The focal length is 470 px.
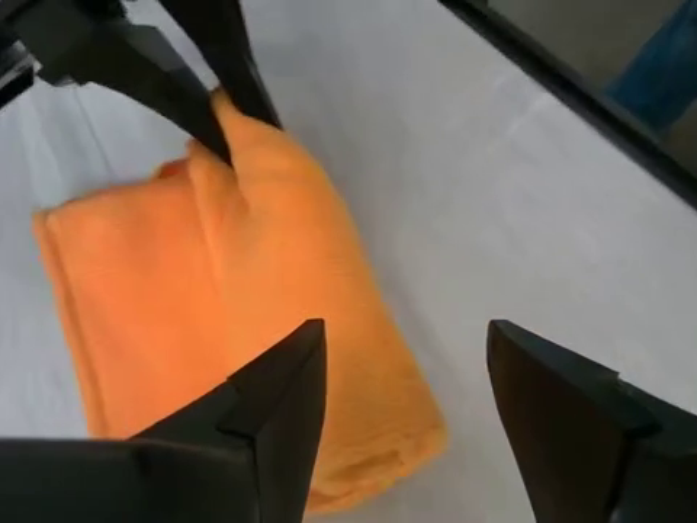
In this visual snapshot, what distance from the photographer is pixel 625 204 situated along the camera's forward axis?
0.169 metres

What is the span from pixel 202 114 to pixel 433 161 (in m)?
0.094

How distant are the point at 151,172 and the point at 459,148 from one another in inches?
5.51

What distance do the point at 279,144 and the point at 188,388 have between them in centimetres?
9.8

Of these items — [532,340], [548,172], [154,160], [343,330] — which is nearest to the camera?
[532,340]

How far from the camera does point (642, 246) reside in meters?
0.162

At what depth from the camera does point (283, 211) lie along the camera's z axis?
0.169m

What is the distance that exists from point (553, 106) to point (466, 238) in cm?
7.1

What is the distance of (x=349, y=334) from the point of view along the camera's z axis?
149 mm

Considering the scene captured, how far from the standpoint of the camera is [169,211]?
20.9 cm

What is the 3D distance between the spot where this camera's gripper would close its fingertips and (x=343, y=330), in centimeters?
4.4

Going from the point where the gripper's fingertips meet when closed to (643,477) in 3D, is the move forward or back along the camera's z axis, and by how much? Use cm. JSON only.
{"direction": "back", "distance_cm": 5.5}

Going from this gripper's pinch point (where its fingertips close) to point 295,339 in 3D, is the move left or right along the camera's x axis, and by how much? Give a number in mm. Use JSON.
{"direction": "left", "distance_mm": 26}

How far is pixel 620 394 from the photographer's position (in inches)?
2.64

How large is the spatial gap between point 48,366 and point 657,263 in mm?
233

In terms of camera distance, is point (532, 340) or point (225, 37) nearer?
point (532, 340)

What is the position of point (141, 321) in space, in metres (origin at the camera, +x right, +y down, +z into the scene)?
(-0.082, 0.024, 0.190)

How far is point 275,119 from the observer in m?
0.194

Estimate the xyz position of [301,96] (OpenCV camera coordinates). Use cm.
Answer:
(-2.2, -7.8, 22.3)

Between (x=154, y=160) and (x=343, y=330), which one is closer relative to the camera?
(x=343, y=330)

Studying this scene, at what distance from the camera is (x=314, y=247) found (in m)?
0.162

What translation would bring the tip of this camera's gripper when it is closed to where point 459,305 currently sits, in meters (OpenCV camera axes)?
(0.025, -0.004, 0.058)

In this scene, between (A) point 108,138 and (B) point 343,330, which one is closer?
(B) point 343,330

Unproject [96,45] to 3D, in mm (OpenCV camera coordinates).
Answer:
(-84, -72, 161)

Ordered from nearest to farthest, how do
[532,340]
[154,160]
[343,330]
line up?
[532,340] < [343,330] < [154,160]

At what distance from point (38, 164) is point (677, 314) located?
11.21 inches

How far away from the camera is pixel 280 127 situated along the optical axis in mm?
198
